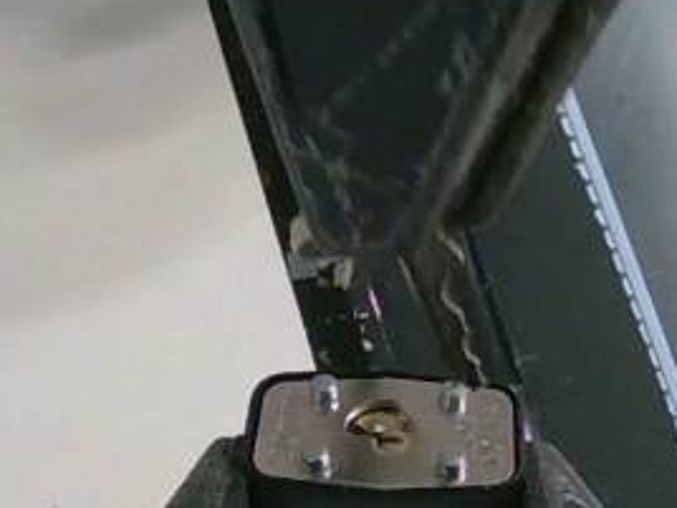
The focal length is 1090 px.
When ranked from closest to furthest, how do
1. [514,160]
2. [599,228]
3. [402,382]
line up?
[514,160] → [402,382] → [599,228]

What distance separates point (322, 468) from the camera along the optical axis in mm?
125

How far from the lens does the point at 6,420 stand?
0.44 meters

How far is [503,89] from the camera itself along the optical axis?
0.09 meters

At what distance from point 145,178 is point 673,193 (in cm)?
23.6

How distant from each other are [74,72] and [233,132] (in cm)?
7.4

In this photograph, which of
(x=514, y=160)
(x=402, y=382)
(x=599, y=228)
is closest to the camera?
(x=514, y=160)

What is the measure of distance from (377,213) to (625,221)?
40.5 cm

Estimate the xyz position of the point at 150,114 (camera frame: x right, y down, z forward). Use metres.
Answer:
(-0.081, -0.060, 0.487)

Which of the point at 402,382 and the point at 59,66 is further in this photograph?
the point at 59,66

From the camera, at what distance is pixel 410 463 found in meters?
0.13

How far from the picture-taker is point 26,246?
1.525 feet

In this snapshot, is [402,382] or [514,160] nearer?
[514,160]

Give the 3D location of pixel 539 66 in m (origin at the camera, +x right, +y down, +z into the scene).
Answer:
(0.017, -0.016, 0.092)

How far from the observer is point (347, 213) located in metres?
0.10

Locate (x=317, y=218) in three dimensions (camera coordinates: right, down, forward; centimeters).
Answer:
(-0.2, -0.3, 10.5)

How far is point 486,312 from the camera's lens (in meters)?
0.47

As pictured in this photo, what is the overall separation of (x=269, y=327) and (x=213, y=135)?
0.294ft

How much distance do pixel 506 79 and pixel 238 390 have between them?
378mm

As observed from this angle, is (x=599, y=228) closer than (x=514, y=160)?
No

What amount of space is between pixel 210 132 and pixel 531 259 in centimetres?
15.1

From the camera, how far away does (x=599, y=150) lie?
49.4 cm

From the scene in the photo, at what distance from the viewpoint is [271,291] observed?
1.534ft
